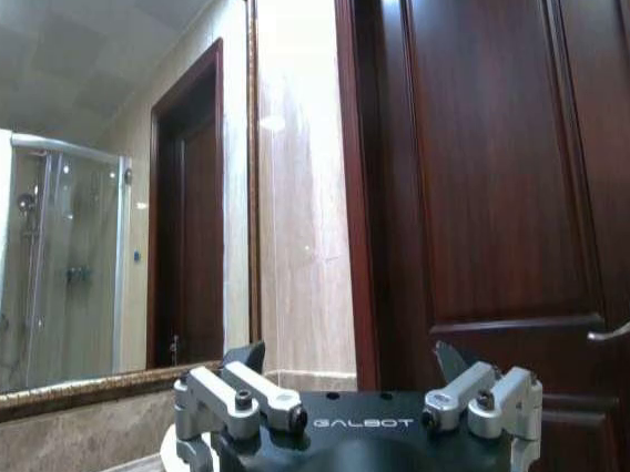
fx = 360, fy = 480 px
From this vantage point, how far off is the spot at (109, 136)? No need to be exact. 1.97 meters.
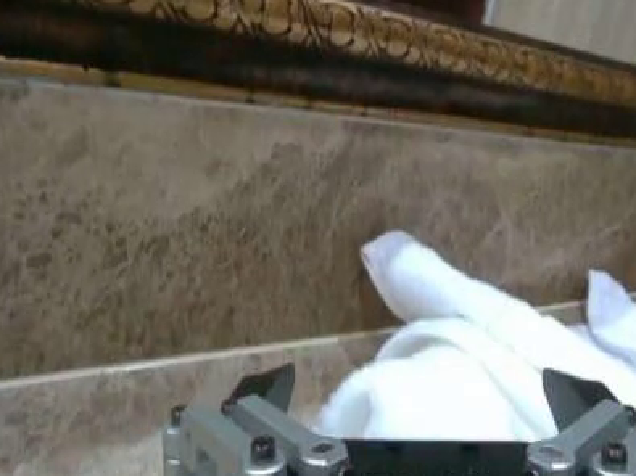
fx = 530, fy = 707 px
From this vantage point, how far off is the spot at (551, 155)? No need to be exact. 0.36 meters.
